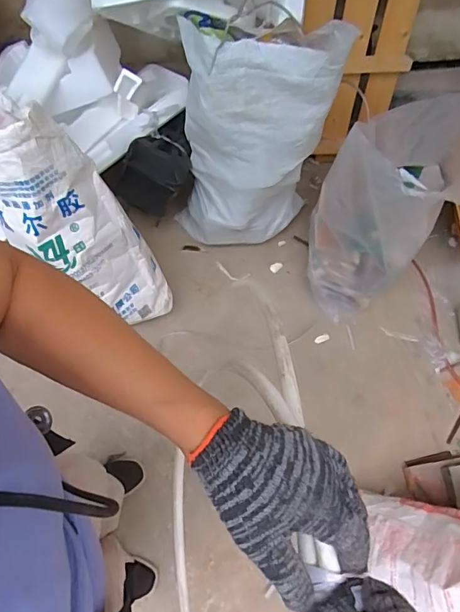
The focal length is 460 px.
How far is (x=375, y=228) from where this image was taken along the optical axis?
3.765 feet

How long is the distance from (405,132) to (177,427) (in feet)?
3.635

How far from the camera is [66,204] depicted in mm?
912

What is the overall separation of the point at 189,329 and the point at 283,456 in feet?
3.480

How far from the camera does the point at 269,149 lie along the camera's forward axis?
3.492ft

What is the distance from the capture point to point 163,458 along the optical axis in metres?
1.173

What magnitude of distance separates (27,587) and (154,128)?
45.44 inches

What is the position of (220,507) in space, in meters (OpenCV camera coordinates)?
(-0.006, 0.132, 0.301)

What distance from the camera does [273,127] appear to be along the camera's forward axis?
3.349 feet

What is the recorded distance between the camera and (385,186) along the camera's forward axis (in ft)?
3.380

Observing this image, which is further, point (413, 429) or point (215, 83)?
point (413, 429)

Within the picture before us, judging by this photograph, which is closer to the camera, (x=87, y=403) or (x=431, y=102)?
(x=431, y=102)

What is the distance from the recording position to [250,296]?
50.96 inches

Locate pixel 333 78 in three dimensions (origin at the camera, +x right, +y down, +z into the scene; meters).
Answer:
(0.202, -0.452, 0.951)

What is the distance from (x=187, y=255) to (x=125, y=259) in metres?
0.319

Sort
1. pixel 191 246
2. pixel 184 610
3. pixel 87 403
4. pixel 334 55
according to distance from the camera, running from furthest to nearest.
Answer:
1. pixel 191 246
2. pixel 87 403
3. pixel 334 55
4. pixel 184 610

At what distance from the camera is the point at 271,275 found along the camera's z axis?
1434mm

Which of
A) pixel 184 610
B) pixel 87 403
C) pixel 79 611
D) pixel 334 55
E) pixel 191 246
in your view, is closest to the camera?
pixel 79 611

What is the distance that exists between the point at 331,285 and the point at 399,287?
265 millimetres

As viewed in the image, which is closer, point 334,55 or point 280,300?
point 334,55

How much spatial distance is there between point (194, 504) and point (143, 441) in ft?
0.664

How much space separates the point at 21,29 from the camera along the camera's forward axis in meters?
1.224

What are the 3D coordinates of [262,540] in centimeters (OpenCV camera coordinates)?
(2.0, 15.0, 29.3)
